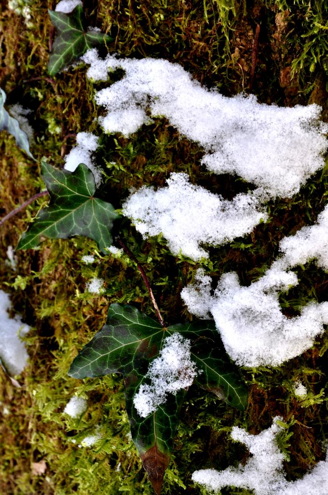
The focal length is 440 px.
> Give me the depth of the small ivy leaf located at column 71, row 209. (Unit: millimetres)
190 mm
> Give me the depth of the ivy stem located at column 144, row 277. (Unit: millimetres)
188 mm
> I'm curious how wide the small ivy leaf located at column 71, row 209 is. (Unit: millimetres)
42 mm
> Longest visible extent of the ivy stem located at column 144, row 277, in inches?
1.7 in
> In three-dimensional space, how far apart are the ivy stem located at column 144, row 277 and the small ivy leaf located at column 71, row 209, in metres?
0.043 m
